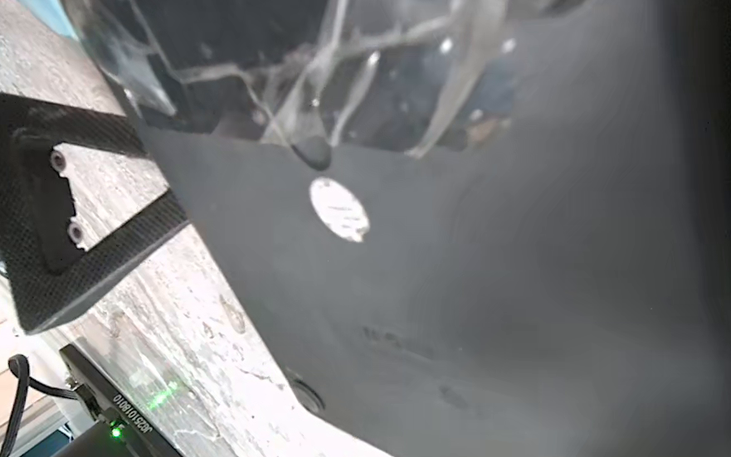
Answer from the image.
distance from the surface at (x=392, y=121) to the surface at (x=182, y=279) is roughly 18.5 centimetres
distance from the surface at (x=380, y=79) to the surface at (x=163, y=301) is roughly 22.3 centimetres
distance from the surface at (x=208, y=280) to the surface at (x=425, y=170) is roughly 16.1 centimetres
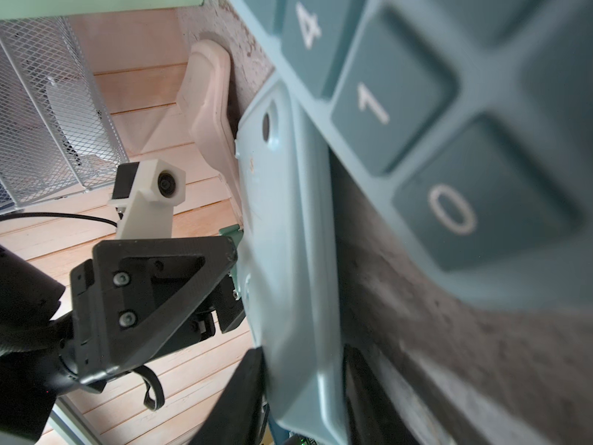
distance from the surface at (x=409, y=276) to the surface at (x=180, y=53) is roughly 49.4 centimetres
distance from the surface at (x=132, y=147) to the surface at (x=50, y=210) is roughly 16.4 centimetres
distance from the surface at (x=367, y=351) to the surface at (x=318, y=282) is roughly 5.1 centimetres
